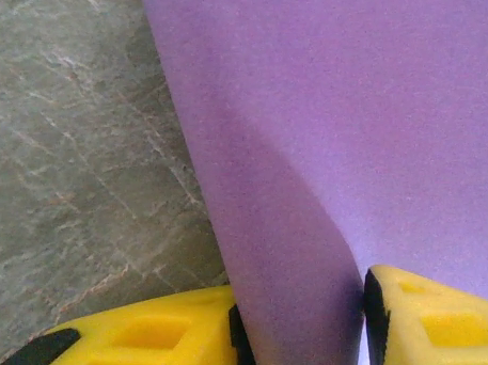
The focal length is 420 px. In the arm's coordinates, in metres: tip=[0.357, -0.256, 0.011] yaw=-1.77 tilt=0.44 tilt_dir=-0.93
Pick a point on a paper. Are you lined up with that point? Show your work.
Paper: pixel (362, 68)
Where the gripper would land: (298, 288)
Offset right in the image: about 0.015 m
Offset up in the image: about 0.049 m
Image right, in the arm's axes = (cos(yaw), sin(yaw)) = (cos(-1.77), sin(-1.77)) = (-0.198, -0.980)
Image up, in the arm's axes = (-sin(yaw), cos(yaw)) = (0.980, -0.198)
Move = offset right * image right + offset up * image up = 0.015 * (-0.198, -0.980) + 0.049 * (0.980, -0.198) = (0.045, -0.024) m
Target = tip + move = (0.357, -0.256) + (0.045, -0.024) = (0.402, -0.280) m
Distance to move = sqrt(0.045^2 + (-0.024)^2) = 0.051 m
Lined up (within 0.02 m)? 0.051 >= 0.02, so no
